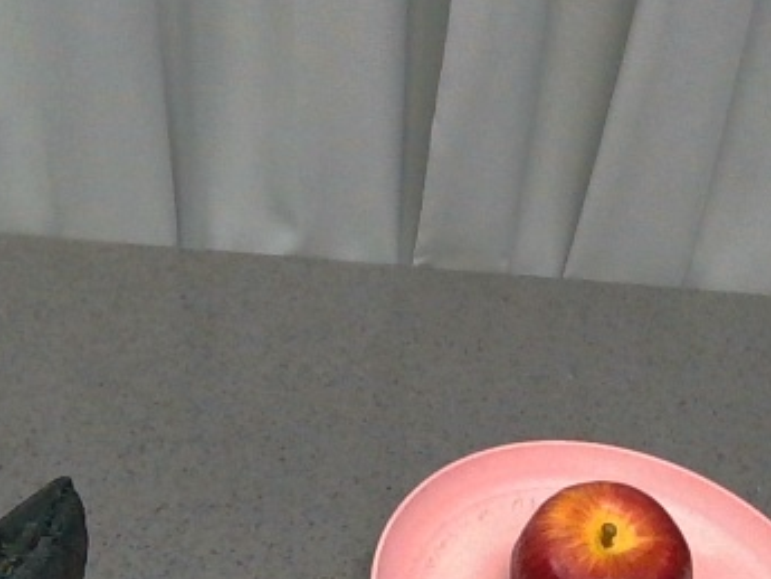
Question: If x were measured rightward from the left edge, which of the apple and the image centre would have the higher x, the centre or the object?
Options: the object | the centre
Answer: the object

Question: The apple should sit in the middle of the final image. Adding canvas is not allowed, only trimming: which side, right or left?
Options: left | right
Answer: left

